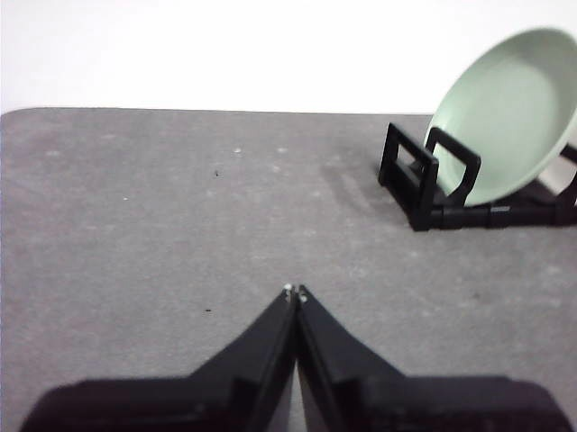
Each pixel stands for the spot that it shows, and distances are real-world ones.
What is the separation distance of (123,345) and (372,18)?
66.4 centimetres

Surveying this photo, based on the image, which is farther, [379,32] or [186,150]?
[379,32]

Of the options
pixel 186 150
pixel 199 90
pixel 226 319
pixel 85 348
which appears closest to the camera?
pixel 85 348

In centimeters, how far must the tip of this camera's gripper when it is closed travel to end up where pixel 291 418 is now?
13.8

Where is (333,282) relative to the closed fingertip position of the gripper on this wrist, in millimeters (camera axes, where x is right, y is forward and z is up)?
(32, 216, -29)

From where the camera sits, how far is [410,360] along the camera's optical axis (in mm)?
281

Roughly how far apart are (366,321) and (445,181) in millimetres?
231

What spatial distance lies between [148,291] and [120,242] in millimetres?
77

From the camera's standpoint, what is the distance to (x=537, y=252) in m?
0.400

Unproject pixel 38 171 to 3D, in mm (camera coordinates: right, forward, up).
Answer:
(-298, 478, 53)

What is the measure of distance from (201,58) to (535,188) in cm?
54.0

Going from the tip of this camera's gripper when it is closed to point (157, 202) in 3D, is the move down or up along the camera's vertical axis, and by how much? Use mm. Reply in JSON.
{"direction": "up", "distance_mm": 42}

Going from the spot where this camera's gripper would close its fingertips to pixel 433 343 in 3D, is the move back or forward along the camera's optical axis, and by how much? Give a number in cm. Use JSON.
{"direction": "forward", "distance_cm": 16.2}

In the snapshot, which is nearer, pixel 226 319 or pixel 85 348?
pixel 85 348

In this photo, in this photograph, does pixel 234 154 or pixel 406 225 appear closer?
pixel 406 225

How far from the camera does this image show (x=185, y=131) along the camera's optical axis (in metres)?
0.631

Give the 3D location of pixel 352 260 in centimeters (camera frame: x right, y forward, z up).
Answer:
(5.3, 37.7, -4.1)

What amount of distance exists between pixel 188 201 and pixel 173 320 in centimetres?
17.9

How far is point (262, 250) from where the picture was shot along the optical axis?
14.91 inches

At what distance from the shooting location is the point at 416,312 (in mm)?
322

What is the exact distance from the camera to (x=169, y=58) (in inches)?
26.94

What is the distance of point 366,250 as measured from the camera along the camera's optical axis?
39.3 cm

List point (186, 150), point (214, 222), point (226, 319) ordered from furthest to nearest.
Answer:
point (186, 150) > point (214, 222) > point (226, 319)

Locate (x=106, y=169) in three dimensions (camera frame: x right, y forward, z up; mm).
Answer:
(-227, 497, 57)

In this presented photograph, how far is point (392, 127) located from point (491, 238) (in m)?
0.168

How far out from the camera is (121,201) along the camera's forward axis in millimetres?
434

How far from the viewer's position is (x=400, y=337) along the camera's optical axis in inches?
11.77
